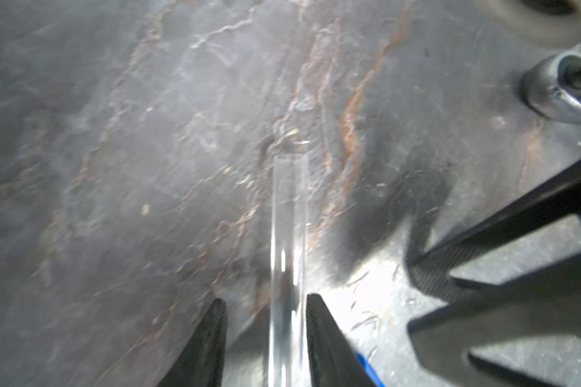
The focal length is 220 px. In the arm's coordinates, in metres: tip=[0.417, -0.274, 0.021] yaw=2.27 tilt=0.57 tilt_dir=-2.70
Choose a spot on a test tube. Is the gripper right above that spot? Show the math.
Test tube: at (291, 158)
Spot straight below the gripper: (262, 307)
Offset right in the image: about 0.013 m
Offset up in the image: about 0.064 m
Image right, in the arm's axes = (cos(yaw), sin(yaw)) = (cos(2.27), sin(2.27)) = (-0.644, 0.765)
Image up, in the arm's axes = (-sin(yaw), cos(yaw)) = (-0.765, -0.644)
Move = offset right * image right + offset up * image up = 0.013 * (-0.644, 0.765) + 0.064 * (-0.765, -0.644) = (-0.057, -0.031) m
Target = tip + move = (0.417, -0.274) + (-0.057, -0.031) = (0.360, -0.305) m
Distance to move = sqrt((-0.057)^2 + (-0.031)^2) = 0.065 m
Lined up (within 0.02 m)? 0.065 >= 0.02, so no
